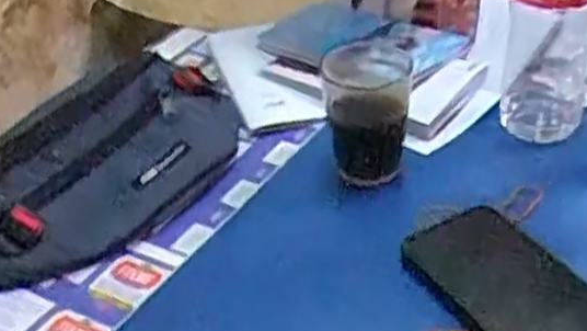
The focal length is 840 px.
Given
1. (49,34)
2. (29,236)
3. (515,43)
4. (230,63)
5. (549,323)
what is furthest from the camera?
(49,34)

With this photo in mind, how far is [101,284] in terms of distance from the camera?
563 millimetres

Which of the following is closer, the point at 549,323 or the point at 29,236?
the point at 549,323

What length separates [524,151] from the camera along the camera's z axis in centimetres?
64.0

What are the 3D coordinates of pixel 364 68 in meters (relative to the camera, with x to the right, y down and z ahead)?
(0.053, -0.072, 0.624)

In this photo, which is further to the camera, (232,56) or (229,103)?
(232,56)

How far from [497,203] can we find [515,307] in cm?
11.5

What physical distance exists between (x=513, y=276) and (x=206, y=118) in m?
0.272

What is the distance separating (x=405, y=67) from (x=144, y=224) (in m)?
0.220

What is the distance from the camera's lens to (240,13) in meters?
0.874

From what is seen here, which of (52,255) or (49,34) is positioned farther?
(49,34)

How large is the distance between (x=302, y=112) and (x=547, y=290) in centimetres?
27.8

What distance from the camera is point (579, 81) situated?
662 millimetres

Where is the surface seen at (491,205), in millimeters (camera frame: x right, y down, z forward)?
(140, 28, 587)

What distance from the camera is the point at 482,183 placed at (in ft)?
1.988

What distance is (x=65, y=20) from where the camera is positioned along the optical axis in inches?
34.22

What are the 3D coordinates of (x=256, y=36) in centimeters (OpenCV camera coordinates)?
(-3.5, -12.2, 79.8)

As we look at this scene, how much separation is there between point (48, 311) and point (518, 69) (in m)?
0.398

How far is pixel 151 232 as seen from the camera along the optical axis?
598 millimetres

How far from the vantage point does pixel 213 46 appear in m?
0.808

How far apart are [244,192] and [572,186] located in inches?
9.53

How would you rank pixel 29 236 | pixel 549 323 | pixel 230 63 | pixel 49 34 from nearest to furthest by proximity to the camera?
1. pixel 549 323
2. pixel 29 236
3. pixel 230 63
4. pixel 49 34

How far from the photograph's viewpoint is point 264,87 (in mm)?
739
